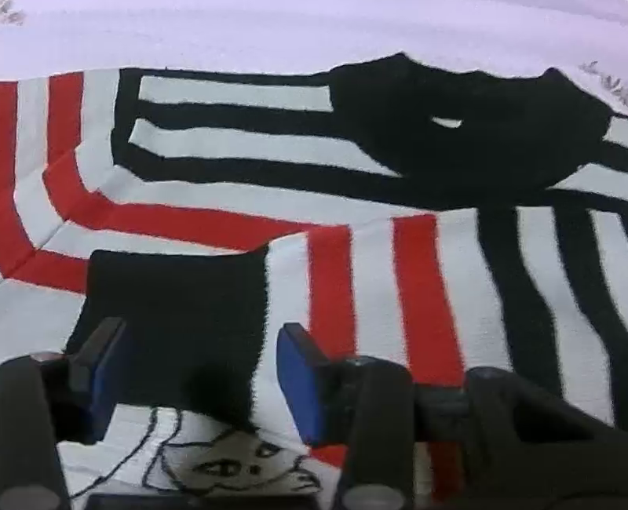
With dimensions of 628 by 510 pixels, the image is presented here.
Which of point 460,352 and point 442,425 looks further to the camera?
point 460,352

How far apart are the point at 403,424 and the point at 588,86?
32.0cm

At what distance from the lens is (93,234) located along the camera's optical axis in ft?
0.843

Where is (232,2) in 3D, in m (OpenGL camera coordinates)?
(-0.057, 0.189, -0.407)

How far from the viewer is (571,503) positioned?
0.059m

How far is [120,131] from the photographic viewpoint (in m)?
0.303

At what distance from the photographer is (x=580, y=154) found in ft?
0.930

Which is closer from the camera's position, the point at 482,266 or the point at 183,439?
the point at 183,439

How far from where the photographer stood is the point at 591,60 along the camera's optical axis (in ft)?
1.130

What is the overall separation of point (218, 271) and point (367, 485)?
17.5 cm

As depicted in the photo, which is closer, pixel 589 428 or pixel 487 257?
pixel 589 428

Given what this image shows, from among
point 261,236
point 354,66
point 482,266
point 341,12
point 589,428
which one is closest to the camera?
point 589,428

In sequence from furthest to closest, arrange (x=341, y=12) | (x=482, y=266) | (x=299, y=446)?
(x=341, y=12) → (x=482, y=266) → (x=299, y=446)

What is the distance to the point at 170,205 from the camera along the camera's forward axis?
26.9cm

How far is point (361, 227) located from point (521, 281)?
70 mm

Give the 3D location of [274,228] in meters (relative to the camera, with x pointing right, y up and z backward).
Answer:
(-0.018, 0.012, -0.259)

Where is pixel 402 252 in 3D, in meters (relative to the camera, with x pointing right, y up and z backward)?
(0.035, 0.001, -0.232)

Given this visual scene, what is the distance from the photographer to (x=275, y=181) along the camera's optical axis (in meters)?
0.279

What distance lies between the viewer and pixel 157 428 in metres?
0.199

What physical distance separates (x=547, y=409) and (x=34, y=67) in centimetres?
39.7

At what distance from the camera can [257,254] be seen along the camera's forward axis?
23.7 cm

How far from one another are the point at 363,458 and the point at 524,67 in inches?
12.90

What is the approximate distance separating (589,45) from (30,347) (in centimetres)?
38.5
